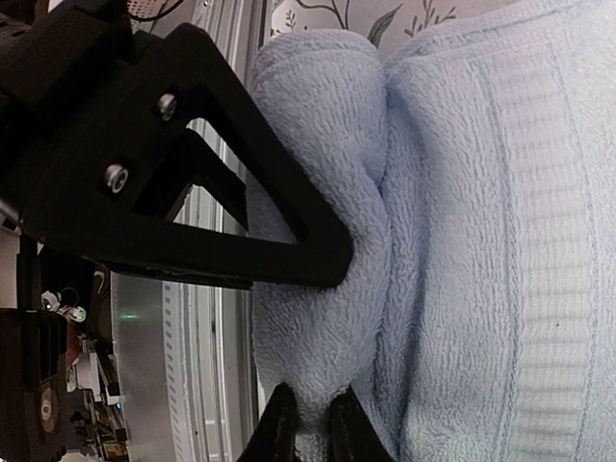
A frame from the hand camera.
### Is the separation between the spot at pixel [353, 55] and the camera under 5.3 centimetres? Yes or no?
no

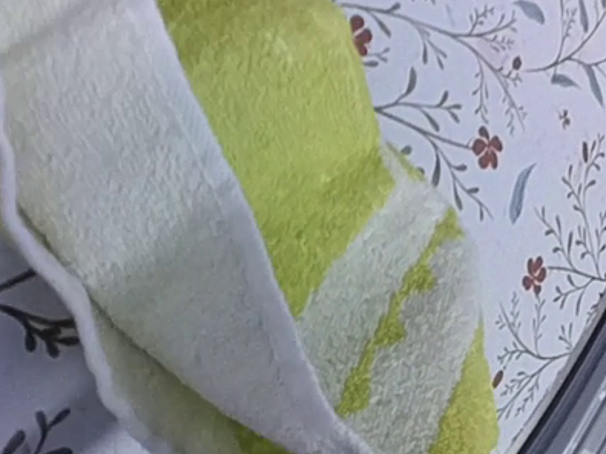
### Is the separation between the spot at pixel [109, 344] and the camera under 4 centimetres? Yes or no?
no

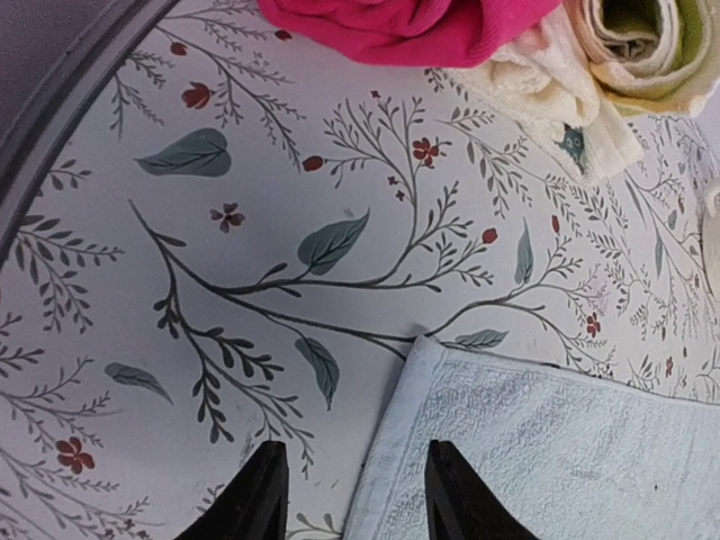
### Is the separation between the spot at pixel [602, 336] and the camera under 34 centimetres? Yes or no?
yes

